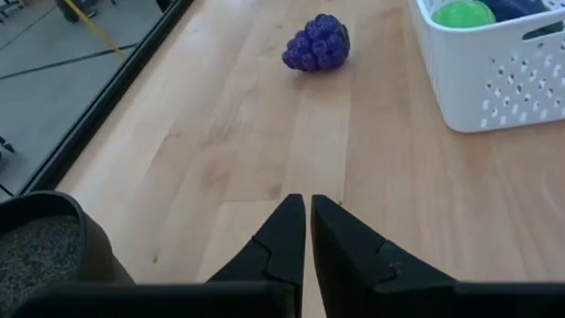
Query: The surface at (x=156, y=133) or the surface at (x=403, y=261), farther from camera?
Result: the surface at (x=156, y=133)
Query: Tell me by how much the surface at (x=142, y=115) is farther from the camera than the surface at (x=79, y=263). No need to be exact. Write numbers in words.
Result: twenty-six centimetres
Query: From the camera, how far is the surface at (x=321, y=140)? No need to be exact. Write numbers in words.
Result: twenty-eight centimetres
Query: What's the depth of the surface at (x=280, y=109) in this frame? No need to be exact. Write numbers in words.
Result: thirty-three centimetres
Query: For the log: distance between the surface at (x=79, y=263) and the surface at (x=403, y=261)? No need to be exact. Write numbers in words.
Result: thirteen centimetres
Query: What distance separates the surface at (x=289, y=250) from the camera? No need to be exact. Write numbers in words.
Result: seven centimetres
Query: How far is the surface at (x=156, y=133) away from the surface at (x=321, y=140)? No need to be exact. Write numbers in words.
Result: eighteen centimetres
